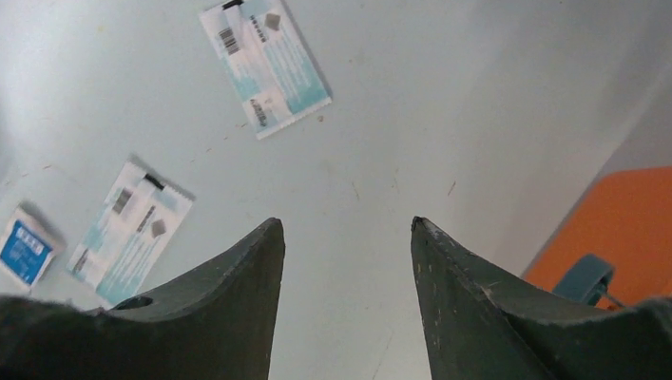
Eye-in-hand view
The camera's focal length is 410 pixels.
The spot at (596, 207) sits 10.0in from the camera.
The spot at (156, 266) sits 12.1in from the camera.
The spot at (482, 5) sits 11.1in from the camera.
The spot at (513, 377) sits 2.4in from the camera.
